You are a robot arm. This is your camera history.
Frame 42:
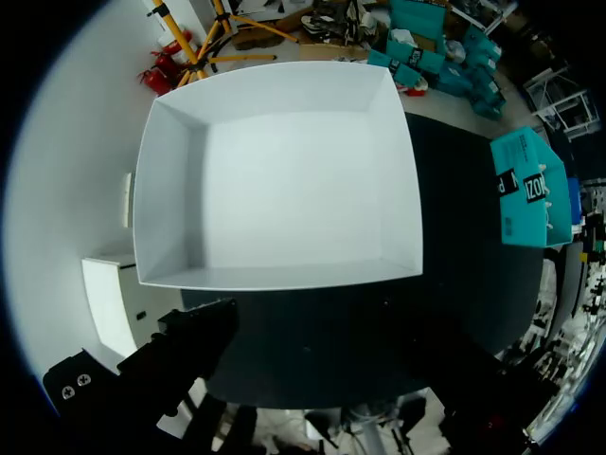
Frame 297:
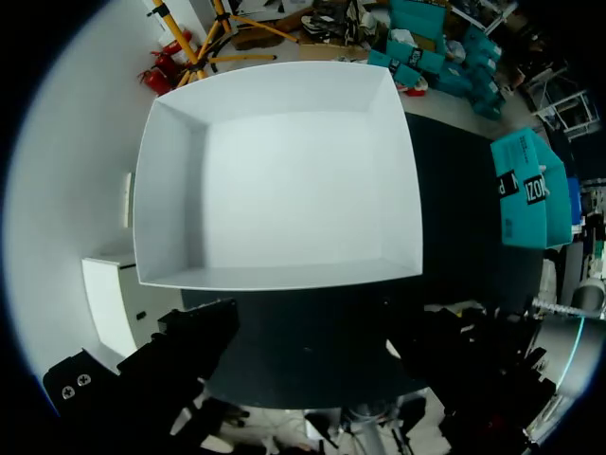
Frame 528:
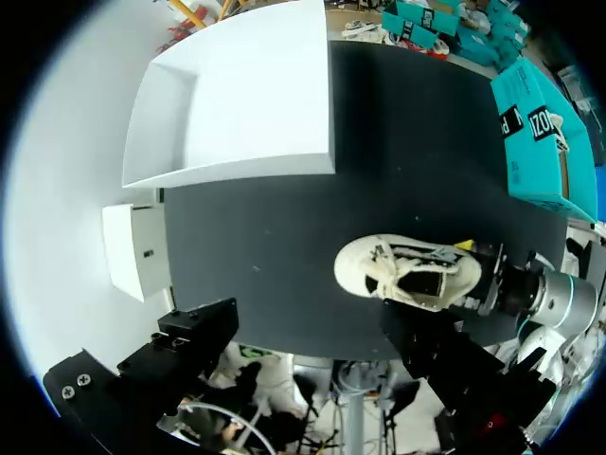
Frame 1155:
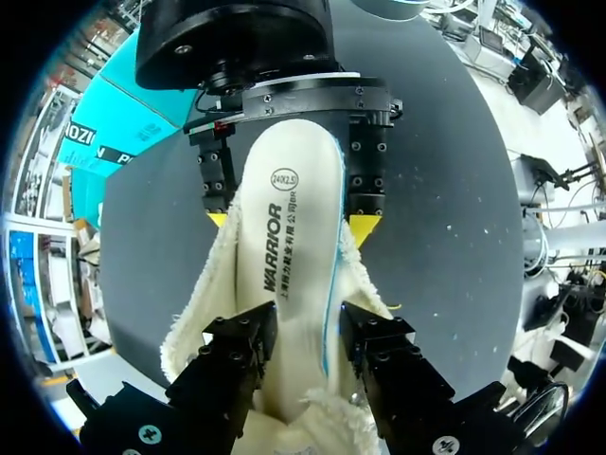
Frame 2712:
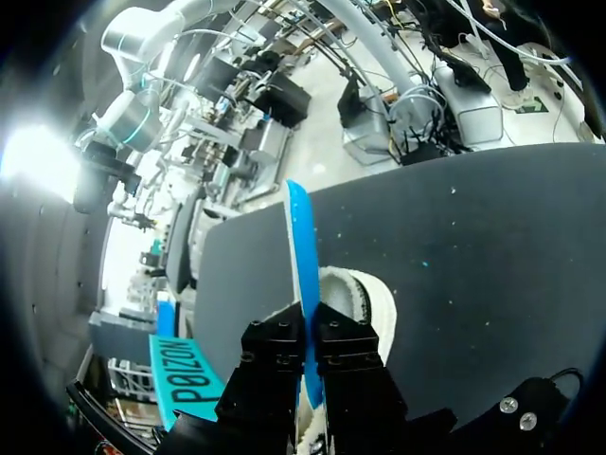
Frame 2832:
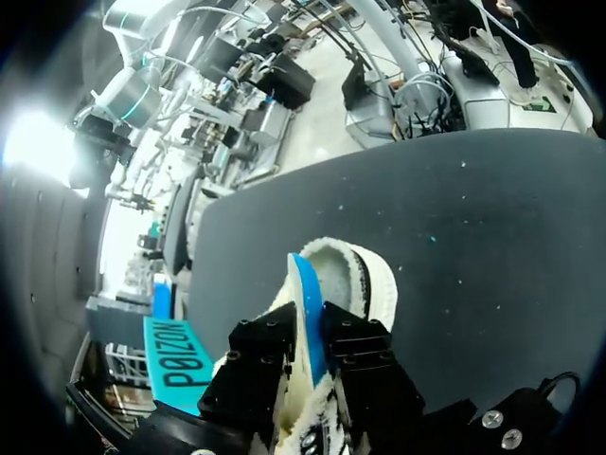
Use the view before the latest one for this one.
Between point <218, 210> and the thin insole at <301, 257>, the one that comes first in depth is the thin insole at <301, 257>.
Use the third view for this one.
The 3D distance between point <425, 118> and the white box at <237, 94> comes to 37.1 cm.
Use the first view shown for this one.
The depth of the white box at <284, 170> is 34.2 cm.
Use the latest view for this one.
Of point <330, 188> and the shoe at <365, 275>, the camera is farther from point <330, 188>.
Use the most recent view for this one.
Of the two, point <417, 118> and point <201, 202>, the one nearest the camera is point <417, 118>.
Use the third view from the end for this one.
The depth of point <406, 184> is 14.5 cm.
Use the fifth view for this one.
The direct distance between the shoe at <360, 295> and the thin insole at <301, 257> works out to 5.6 cm.
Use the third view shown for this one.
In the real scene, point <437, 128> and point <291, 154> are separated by 29.0 cm, point to point.
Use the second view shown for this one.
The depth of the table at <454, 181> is 34.6 cm.
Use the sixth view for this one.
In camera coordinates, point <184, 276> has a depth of 109.6 cm.
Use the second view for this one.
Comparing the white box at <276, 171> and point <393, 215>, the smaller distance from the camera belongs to point <393, 215>.
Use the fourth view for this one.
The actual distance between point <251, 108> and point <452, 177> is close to 16.3 cm.
